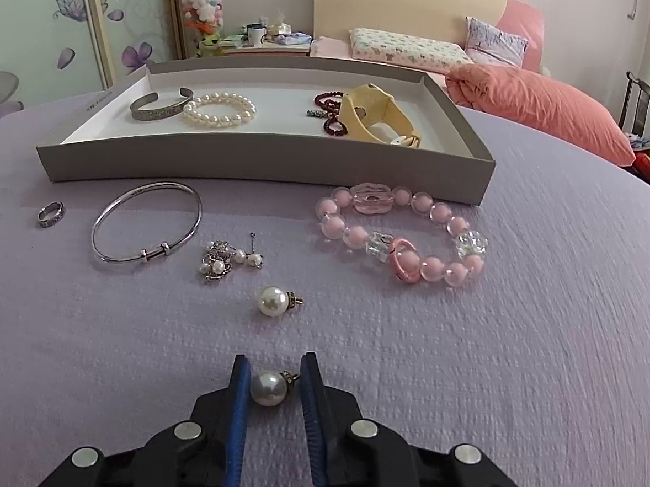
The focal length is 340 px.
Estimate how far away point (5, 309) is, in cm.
14.9
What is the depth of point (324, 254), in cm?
16.8
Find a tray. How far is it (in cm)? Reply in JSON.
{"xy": [100, 142], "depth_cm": 19.3}
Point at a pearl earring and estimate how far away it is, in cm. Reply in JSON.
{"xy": [275, 301], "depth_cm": 14.1}
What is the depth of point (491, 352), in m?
0.130
